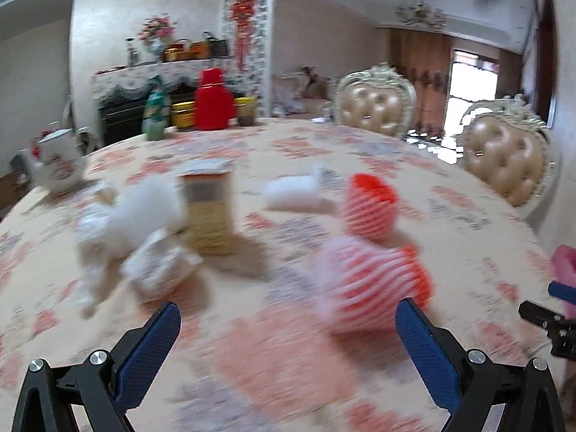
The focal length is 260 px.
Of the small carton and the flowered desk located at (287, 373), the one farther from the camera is the small carton.
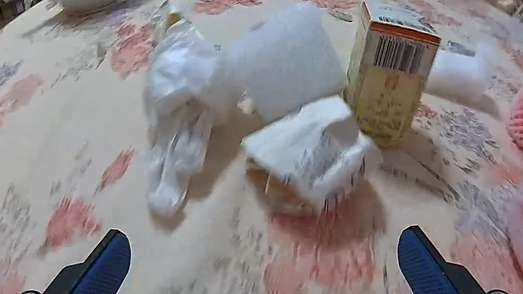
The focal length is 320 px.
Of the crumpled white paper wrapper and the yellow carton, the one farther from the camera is the yellow carton.
